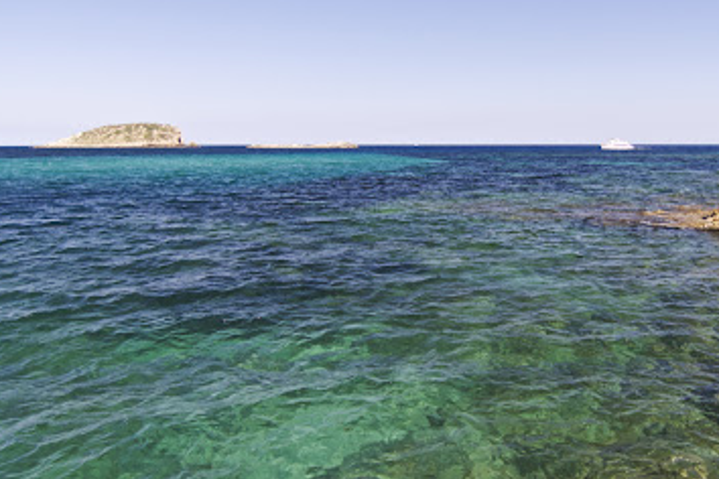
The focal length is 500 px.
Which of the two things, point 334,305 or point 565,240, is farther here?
point 565,240

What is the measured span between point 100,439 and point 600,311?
372 inches

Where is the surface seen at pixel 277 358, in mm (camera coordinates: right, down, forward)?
(-1390, 2218, 9477)

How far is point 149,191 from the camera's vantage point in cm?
4179

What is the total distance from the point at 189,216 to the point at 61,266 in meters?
11.2

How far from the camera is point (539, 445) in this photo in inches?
235

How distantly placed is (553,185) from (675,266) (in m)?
29.3

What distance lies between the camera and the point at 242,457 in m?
6.61

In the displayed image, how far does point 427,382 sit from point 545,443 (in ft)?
7.88

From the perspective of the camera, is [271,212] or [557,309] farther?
[271,212]

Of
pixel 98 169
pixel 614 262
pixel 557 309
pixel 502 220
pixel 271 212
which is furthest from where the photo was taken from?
pixel 98 169

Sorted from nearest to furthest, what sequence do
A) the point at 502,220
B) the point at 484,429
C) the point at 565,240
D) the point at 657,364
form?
the point at 484,429
the point at 657,364
the point at 565,240
the point at 502,220

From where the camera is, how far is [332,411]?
751 centimetres

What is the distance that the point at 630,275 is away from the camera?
13338mm

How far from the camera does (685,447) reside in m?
5.46

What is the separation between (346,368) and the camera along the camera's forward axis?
8842 millimetres

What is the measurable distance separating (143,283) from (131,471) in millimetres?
8836

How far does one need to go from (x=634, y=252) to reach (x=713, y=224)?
715cm

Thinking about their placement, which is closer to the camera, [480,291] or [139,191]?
[480,291]

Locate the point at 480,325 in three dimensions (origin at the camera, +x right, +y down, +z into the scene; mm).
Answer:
(2609, 1846, 10164)

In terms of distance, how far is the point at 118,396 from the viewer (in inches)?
330

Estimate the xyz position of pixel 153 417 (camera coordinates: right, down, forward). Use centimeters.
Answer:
(-283, 259, 770)

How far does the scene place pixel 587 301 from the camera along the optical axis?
11.3m
